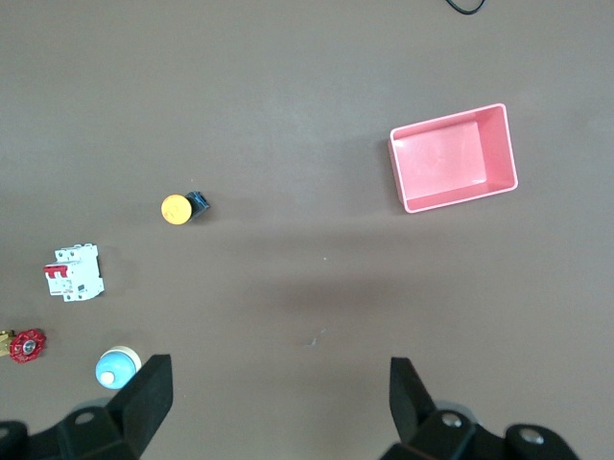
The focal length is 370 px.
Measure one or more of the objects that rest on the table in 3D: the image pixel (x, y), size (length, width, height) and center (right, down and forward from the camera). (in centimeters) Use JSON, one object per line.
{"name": "white circuit breaker", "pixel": [75, 274], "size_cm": [7.8, 4.4, 6.9], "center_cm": [-33.9, 6.1, 54.7]}
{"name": "pink plastic bin", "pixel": [462, 156], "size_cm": [15.3, 11.5, 5.6], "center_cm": [18.9, -9.4, 50.4]}

